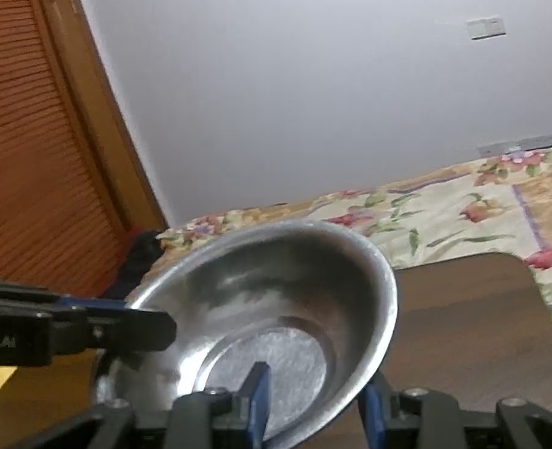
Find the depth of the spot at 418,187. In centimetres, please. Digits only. 137.3
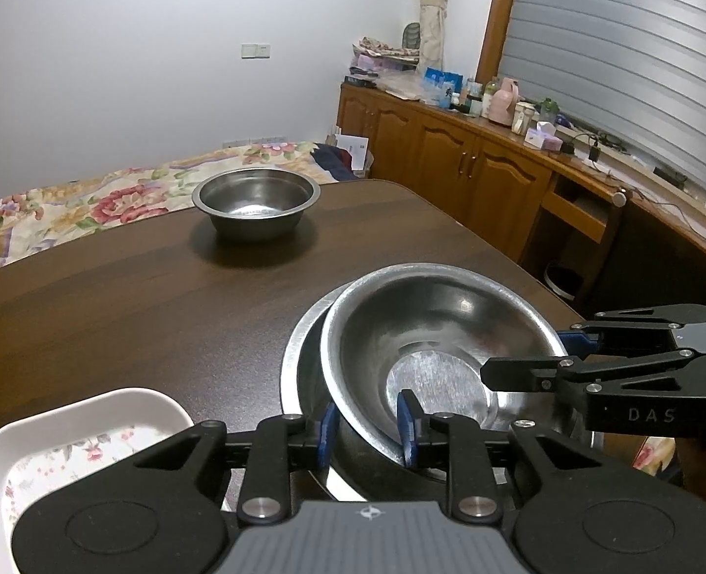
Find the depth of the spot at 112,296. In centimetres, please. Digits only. 27.0
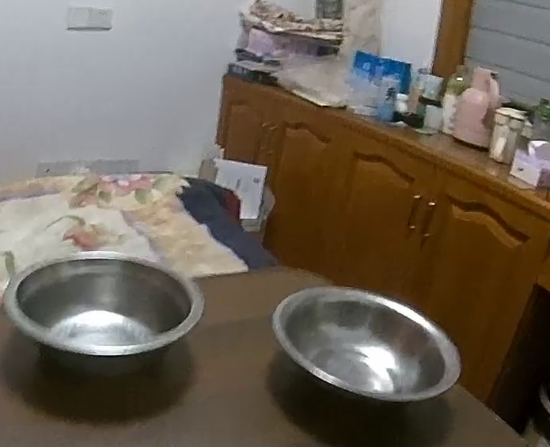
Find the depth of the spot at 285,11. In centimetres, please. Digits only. 229.7
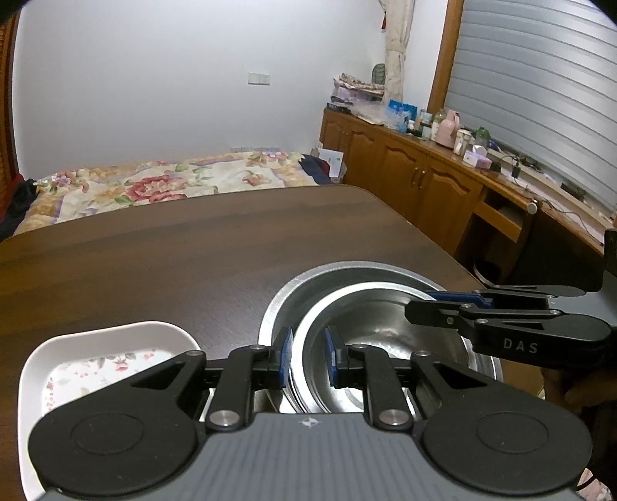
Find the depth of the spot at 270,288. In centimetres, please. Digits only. 28.8
